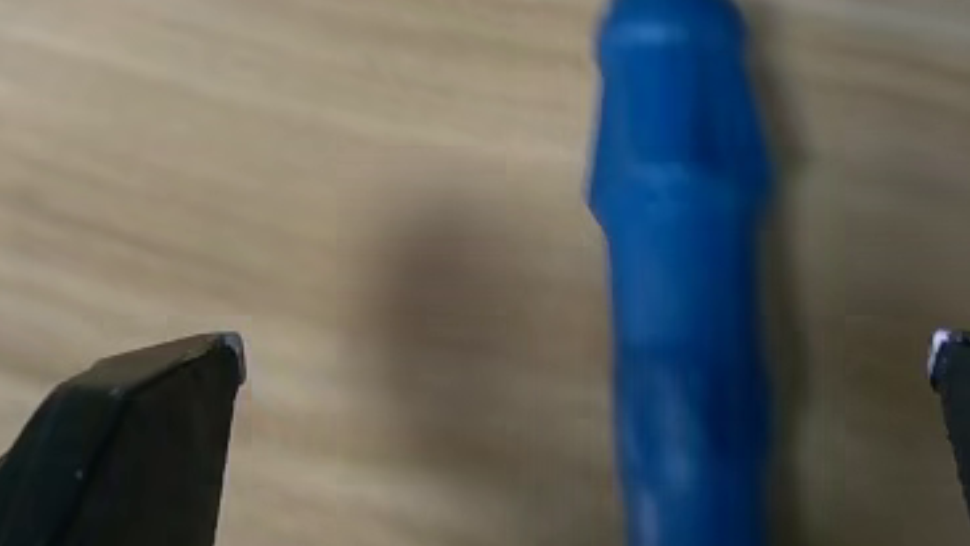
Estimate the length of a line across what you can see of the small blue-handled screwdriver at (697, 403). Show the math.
Actual span ≈ 1.7 cm
Edges: (616, 406), (769, 402)
Span in pixels = √((769 − 616)² + (406 − 402)²) = 153 px
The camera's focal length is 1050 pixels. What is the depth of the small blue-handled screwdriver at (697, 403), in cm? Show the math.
Distance = focal length × actual span / span in pixels = 1050 × 1.7 / 153 = 11.7 cm
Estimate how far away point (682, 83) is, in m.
0.123
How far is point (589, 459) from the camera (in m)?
0.131
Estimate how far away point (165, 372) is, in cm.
8.4
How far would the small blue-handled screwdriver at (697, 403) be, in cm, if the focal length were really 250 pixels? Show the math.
Distance = focal length × actual span / span in pixels = 250 × 1.7 / 153 = 2.8 cm
